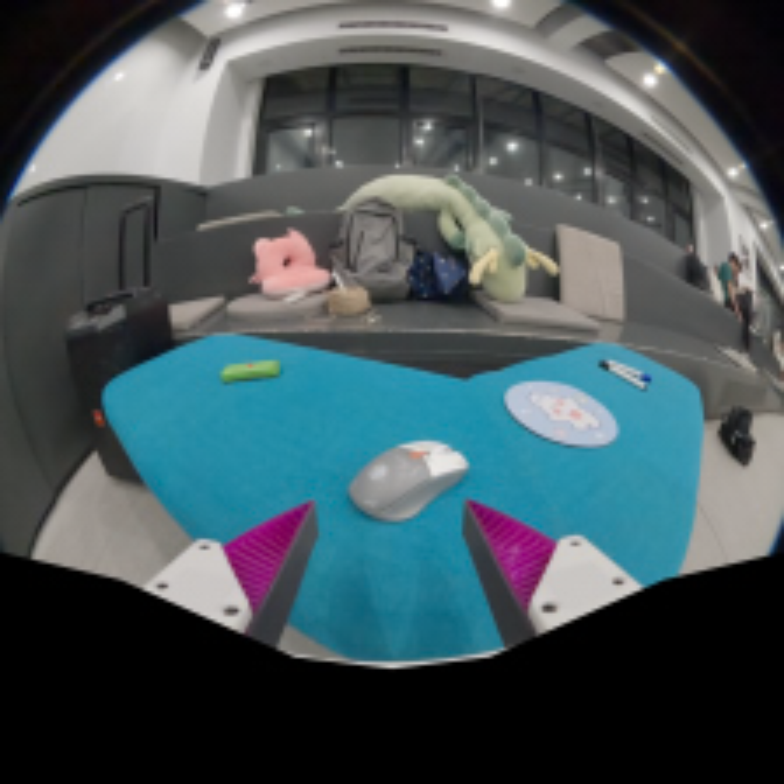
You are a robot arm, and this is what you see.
need width of the mouse
a: 20.6 centimeters
b: 6.1 centimeters
c: 3.3 centimeters
d: 11.2 centimeters
=> b
